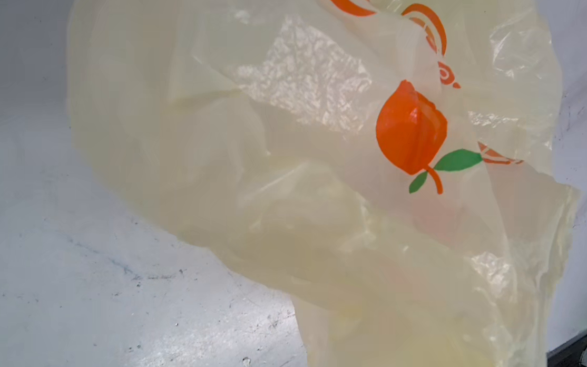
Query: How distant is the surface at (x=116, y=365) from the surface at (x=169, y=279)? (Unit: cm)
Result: Roughly 5.6 cm in a straight line.
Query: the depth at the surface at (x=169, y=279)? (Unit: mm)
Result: 235 mm or so.
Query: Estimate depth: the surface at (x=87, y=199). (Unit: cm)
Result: It's roughly 21.7 cm from the lens.
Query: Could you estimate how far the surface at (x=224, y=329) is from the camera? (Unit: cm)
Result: The camera is 24.9 cm from the surface at (x=224, y=329).
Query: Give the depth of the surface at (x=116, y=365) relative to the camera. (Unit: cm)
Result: Maybe 22.7 cm.
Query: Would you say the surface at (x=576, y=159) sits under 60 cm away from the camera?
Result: yes
